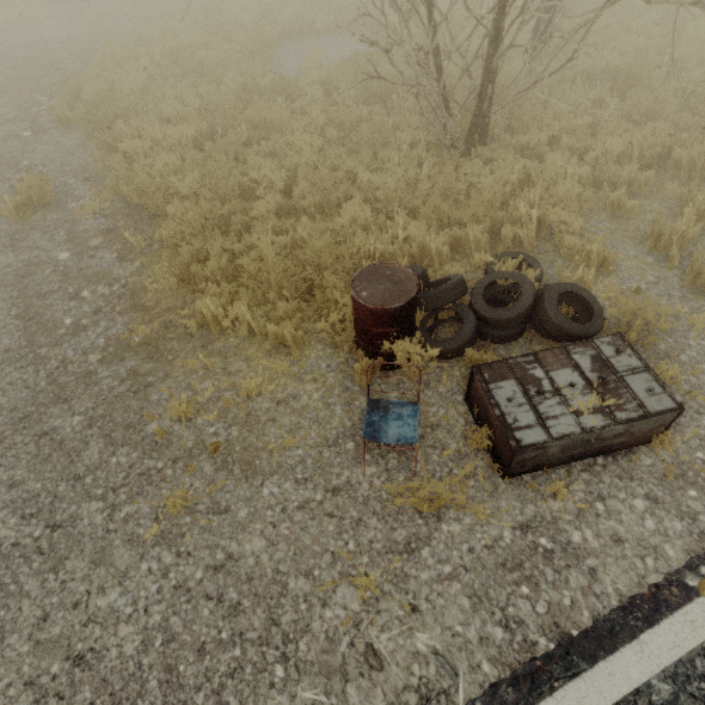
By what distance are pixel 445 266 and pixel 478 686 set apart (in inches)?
154

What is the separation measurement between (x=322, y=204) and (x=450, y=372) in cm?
339

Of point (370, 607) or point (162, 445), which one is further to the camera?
point (162, 445)

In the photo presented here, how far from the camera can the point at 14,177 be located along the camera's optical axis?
7734 mm

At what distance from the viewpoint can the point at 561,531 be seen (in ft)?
11.0

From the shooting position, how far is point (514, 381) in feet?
11.7

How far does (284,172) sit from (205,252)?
5.26 feet

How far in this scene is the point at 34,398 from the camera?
15.1ft

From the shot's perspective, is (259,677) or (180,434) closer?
(259,677)

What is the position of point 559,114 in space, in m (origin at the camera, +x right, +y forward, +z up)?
(3.32, 7.03, 3.83)

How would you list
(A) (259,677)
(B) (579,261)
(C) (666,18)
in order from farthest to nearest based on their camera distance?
(C) (666,18) → (B) (579,261) → (A) (259,677)

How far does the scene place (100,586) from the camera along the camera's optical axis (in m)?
3.33

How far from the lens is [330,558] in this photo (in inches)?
132

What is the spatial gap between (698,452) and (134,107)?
1023cm

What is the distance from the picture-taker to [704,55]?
25.3 ft

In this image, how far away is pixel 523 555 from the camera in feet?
10.8

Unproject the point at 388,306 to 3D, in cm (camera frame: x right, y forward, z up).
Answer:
(29, 367, 38)

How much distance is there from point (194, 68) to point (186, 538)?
9208 mm

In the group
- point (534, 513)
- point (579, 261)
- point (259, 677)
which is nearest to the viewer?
point (259, 677)

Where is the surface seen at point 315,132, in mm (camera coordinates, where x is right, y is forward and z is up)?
(-630, 7276, 3699)

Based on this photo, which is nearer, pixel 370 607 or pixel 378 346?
pixel 370 607

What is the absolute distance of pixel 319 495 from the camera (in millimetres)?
3641

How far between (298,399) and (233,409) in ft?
1.99
